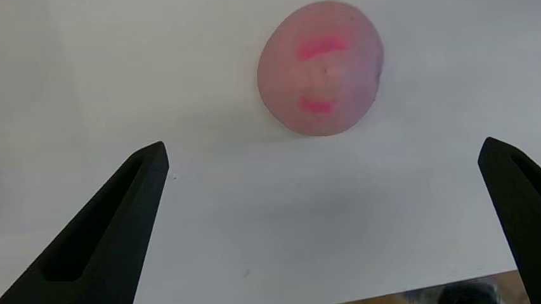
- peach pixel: <320, 69>
